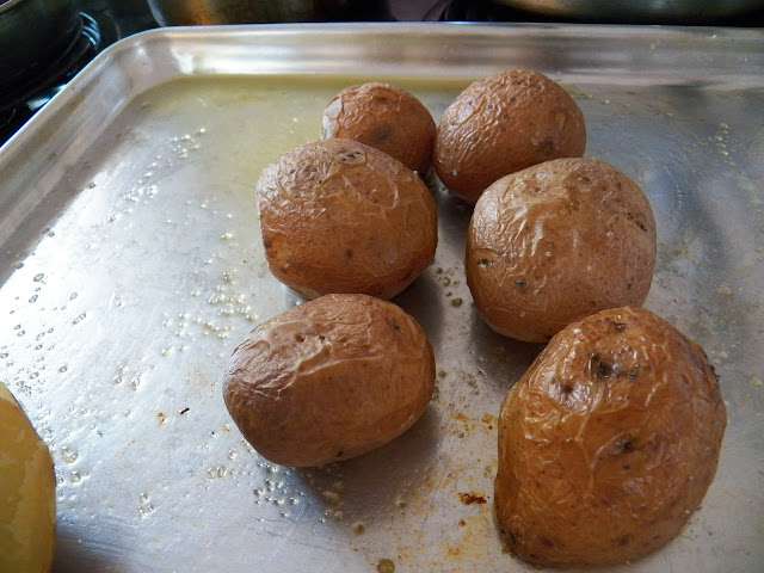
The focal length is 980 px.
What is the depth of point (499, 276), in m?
0.338
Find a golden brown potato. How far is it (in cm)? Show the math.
Pixel: (607, 442)
Edges: (540, 564), (671, 327)
Size in pixels = √((671 − 540)² + (564 − 327)²) = 271 px
Real size ≈ 7.8 cm
Distance = focal length × real size ÷ size in pixels = 980 × 7.8 ÷ 271 = 28.2 cm
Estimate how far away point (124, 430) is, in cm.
35.9
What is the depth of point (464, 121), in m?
0.394
